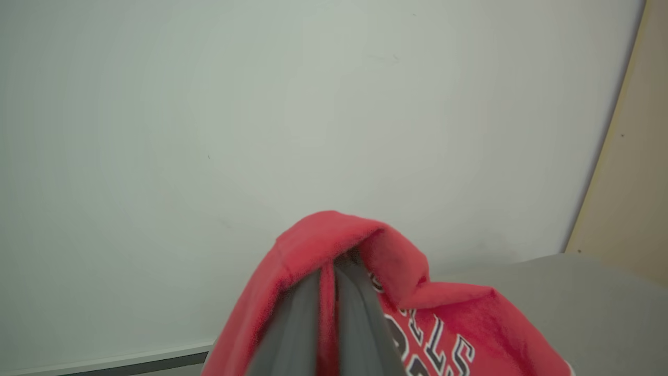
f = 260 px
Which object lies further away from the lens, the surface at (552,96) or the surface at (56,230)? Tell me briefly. I'd go with the surface at (552,96).
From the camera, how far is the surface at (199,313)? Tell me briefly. I'd estimate 666 millimetres.
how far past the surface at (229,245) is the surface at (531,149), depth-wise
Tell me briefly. It's 140 millimetres farther away.
